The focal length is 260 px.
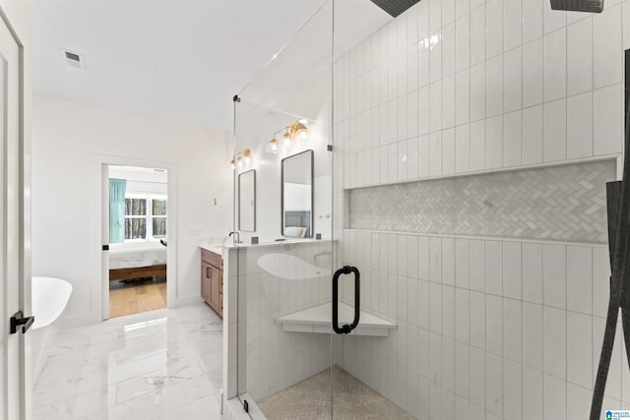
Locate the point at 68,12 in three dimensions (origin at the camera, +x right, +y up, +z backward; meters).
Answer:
(-1.62, 1.30, -1.73)

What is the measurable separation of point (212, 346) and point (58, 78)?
3.00 meters

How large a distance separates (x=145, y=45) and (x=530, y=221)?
2810 mm

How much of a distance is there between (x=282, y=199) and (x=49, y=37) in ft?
6.99

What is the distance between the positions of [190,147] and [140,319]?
2.37 meters

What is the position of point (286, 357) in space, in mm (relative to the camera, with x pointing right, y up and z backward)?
(-192, -1010, -1801)

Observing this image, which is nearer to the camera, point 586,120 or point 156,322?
point 586,120

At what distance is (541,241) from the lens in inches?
44.2

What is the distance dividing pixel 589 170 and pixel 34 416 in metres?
3.21

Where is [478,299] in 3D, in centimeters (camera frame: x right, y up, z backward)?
(83, -45, -133)

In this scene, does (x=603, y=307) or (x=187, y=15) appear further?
(x=187, y=15)

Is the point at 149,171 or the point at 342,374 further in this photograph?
the point at 149,171

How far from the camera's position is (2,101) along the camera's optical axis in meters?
0.87

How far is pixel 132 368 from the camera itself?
7.13ft

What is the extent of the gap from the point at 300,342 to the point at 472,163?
60.9 inches

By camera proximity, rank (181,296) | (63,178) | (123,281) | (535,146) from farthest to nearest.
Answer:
(123,281), (181,296), (63,178), (535,146)

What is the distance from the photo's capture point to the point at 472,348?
135 cm

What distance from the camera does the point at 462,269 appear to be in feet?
4.60

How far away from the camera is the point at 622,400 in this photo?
2.91 ft

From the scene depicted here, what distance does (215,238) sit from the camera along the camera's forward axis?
4066mm

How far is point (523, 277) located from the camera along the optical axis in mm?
1166

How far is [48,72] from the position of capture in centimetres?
245

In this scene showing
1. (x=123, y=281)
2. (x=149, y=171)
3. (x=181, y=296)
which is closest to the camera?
(x=181, y=296)
